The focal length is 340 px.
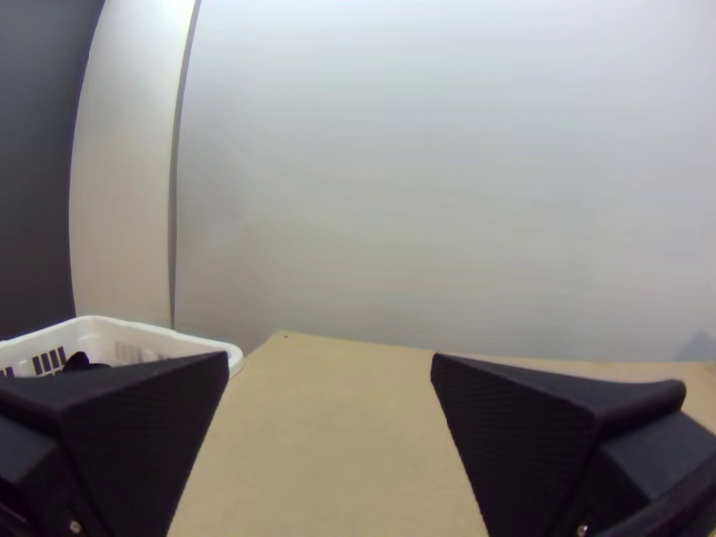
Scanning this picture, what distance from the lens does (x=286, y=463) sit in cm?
23.9

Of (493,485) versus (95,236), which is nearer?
(493,485)

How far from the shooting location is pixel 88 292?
35.13 inches

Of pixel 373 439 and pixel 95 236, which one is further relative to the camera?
pixel 95 236

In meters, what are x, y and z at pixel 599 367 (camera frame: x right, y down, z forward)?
(0.394, 0.155, 0.438)

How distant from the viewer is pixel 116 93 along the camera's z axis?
29.72 inches

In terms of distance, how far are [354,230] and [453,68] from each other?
39.5cm

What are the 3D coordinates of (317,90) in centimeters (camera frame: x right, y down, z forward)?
(-7.8, -37.3, 64.9)

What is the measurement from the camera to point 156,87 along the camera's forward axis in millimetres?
723

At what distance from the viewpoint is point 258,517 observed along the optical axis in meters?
0.18

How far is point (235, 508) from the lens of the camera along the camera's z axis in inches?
7.16

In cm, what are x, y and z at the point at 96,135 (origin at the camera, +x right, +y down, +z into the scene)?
(-81.2, -43.1, 79.2)

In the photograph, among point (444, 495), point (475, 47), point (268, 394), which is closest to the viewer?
point (444, 495)

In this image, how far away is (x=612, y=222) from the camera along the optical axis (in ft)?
1.86

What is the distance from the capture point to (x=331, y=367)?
16.32 inches

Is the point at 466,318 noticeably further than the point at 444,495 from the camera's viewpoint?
Yes

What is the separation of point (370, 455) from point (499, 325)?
1.568 ft

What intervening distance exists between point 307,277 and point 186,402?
643 millimetres

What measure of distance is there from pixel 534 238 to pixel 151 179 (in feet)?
3.01

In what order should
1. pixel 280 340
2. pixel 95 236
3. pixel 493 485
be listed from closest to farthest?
pixel 493 485
pixel 280 340
pixel 95 236

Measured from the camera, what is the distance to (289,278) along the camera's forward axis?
72.0 cm

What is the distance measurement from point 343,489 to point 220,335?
2.131 ft

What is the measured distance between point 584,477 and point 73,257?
52.29 inches
